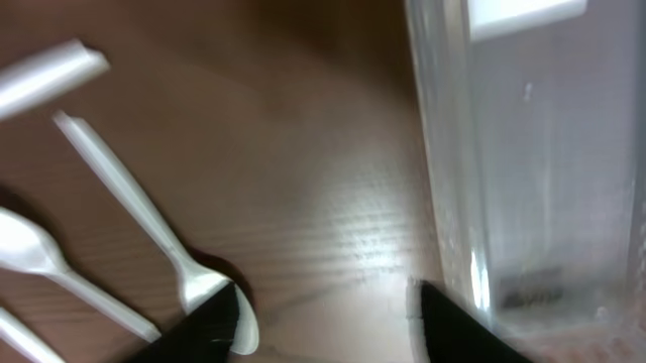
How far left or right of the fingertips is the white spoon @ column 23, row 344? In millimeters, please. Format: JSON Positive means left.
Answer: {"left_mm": 210}
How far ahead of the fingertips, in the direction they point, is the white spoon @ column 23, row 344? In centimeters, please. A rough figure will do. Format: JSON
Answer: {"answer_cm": 8}
